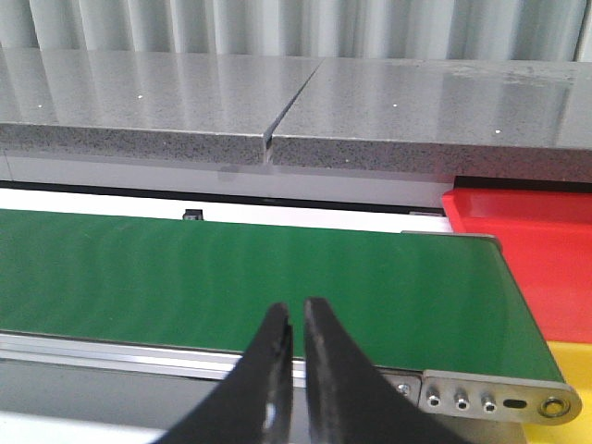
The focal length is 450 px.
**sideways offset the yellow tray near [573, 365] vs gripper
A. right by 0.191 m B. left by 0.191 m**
A

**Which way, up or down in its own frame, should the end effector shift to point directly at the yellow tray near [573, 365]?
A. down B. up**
A

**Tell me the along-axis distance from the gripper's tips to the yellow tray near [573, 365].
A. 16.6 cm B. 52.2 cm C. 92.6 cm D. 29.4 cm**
A

